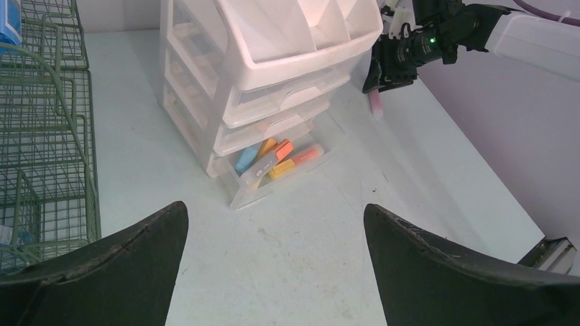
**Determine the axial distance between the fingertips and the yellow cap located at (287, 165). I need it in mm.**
250 mm

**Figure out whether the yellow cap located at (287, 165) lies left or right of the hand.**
right

